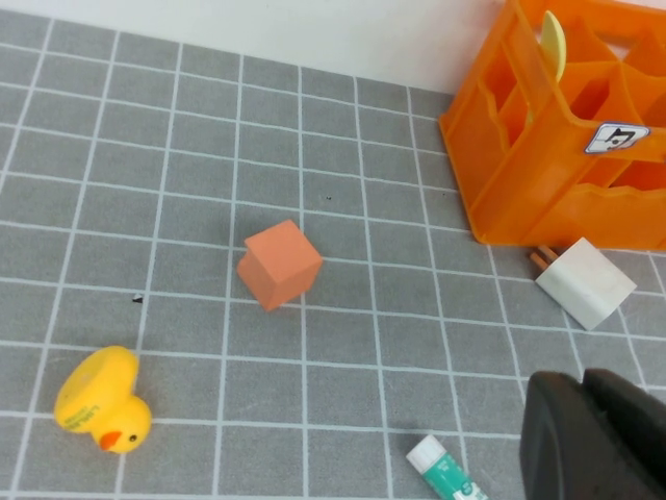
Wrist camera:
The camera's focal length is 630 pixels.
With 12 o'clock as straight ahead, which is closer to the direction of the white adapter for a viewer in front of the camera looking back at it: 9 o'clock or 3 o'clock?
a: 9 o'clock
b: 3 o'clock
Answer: a
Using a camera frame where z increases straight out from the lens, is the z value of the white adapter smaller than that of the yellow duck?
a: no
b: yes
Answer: a
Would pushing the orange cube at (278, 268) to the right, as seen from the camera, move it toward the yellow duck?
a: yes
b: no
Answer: b
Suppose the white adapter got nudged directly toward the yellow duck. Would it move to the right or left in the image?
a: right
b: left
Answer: b
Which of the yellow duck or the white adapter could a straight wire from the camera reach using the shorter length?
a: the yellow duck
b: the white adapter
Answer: a
